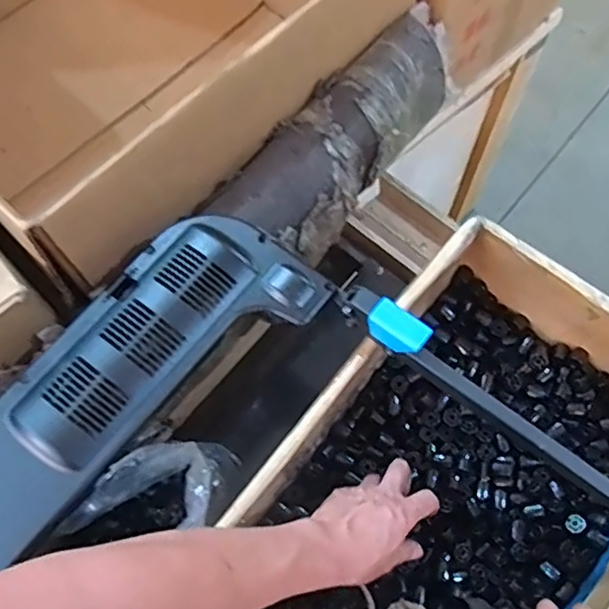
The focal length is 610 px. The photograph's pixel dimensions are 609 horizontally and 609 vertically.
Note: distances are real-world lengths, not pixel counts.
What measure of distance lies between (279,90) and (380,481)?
1.406 ft

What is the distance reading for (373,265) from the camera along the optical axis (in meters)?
0.869

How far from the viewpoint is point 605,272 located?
1.662m

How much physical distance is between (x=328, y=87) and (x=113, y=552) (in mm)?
563

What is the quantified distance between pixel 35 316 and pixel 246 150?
0.287 metres

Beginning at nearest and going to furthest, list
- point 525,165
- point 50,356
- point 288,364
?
point 50,356 → point 288,364 → point 525,165

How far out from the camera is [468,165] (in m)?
1.279

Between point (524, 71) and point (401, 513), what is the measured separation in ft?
2.782

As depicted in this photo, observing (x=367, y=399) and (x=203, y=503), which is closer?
(x=203, y=503)

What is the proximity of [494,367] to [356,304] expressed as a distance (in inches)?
9.72

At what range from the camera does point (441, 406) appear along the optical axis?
69.7 centimetres

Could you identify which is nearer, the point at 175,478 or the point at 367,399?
the point at 175,478

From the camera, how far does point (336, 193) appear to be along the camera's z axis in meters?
0.683

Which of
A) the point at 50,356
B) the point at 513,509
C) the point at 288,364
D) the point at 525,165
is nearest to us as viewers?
the point at 50,356

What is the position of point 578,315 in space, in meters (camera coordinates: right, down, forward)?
(0.303, 0.013, 0.658)

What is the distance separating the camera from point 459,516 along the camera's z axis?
0.665m

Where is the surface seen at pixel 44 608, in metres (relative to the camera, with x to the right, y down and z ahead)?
(-0.144, 0.170, 0.336)

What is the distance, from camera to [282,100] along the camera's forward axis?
71.0cm

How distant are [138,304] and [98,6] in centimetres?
69.2

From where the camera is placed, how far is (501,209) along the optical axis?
5.363 ft

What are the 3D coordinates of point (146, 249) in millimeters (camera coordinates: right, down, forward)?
(-147, -48, 605)

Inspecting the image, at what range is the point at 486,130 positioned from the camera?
118.7cm

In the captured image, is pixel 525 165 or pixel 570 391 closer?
pixel 570 391
